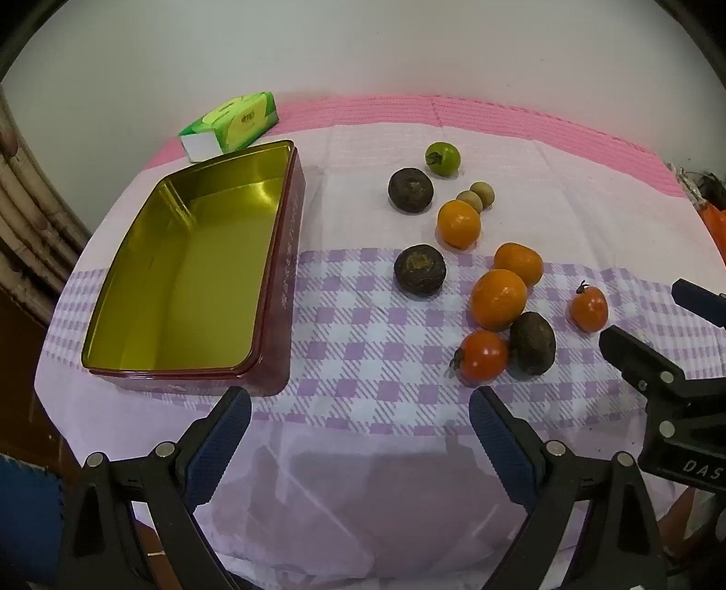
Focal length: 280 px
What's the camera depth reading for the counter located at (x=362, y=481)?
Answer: roughly 136 millimeters
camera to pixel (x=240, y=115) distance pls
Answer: roughly 320 millimeters
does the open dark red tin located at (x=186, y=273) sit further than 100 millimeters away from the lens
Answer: yes
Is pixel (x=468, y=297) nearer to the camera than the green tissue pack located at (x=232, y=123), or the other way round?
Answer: pixel (x=468, y=297)
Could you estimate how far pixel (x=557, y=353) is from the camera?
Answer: roughly 166 millimeters
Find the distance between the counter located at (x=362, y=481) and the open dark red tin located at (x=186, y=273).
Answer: roughly 228 millimeters
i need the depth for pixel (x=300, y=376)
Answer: roughly 174 millimeters
